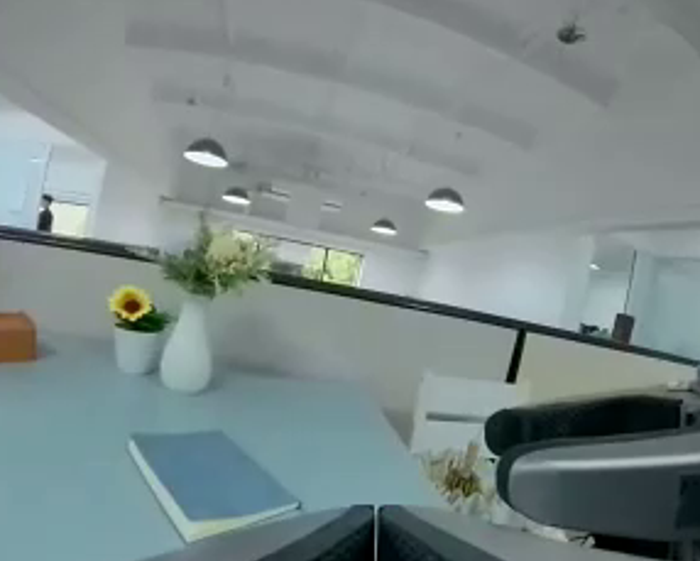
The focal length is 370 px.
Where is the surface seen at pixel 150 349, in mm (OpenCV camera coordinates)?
(-425, 138, 727)

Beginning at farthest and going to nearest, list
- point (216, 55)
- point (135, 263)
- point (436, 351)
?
point (216, 55)
point (436, 351)
point (135, 263)

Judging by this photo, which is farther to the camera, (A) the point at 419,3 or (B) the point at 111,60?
(B) the point at 111,60

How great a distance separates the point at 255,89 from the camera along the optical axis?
437.6cm

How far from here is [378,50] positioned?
12.097ft

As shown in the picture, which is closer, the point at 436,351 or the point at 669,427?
the point at 669,427

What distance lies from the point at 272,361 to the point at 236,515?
0.65 m

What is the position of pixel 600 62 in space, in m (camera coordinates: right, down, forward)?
(2.406, -2.214, 2.985)

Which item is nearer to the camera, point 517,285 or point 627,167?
point 627,167

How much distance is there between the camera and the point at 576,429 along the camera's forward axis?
0.469 feet

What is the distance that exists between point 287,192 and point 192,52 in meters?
2.36

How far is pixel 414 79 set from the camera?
3982 mm

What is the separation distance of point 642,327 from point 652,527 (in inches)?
218.82

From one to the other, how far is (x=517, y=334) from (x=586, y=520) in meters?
1.16

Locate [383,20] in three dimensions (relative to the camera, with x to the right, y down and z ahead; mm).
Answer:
(300, -2570, 3317)

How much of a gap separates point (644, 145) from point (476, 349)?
367.6cm

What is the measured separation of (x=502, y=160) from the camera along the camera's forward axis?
479.5cm

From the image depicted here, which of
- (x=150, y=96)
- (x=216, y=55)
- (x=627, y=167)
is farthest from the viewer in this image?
(x=150, y=96)

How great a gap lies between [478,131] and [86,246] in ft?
15.11

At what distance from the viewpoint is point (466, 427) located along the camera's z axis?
3.025 feet

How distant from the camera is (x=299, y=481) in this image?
0.45 m

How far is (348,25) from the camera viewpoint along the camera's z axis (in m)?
3.43

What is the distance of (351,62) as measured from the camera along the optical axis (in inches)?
153.45
